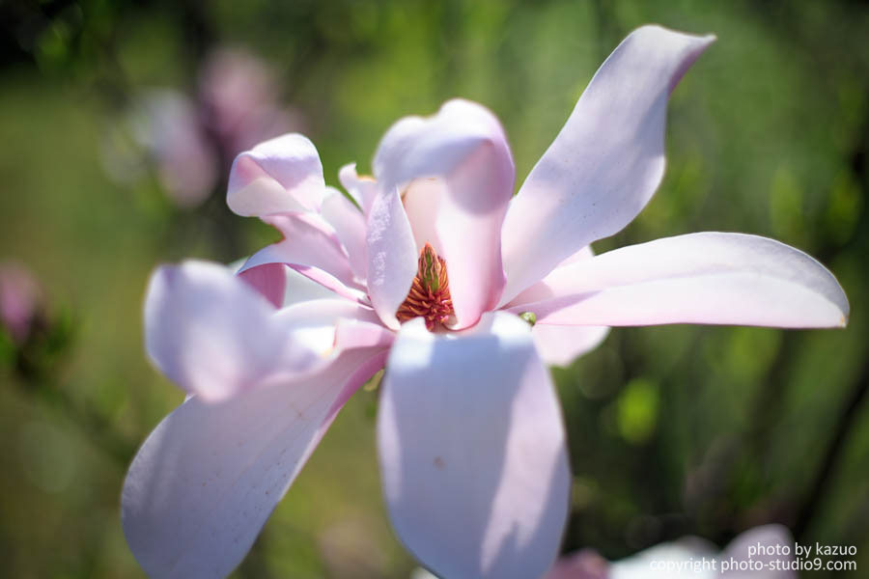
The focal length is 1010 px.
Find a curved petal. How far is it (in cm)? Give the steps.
Location: (693, 285)
Opposite edges: (517, 299), (838, 285)
Size in the image = √((838 − 517)² + (299 − 285)²) = 321 px
True size ≈ 7.0 cm
Depth = focal length × true size ÷ size in the image = 1010 × 7.0 ÷ 321 = 22.0 cm
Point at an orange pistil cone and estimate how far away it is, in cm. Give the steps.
Location: (428, 291)
Opposite edges: (429, 330), (434, 249)
Size in the image = √((434 − 429)² + (330 − 249)²) = 81 px
True size ≈ 2.1 cm
Depth = focal length × true size ÷ size in the image = 1010 × 2.1 ÷ 81 = 26.2 cm
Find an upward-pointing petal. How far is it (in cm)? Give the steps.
Location: (599, 157)
Opposite edges: (504, 302), (680, 34)
Size in the image = √((680 − 504)² + (302 − 34)²) = 321 px
True size ≈ 7.2 cm
Depth = focal length × true size ÷ size in the image = 1010 × 7.2 ÷ 321 = 22.7 cm
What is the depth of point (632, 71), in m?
0.222
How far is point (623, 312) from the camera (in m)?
0.218
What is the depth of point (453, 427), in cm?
19.6
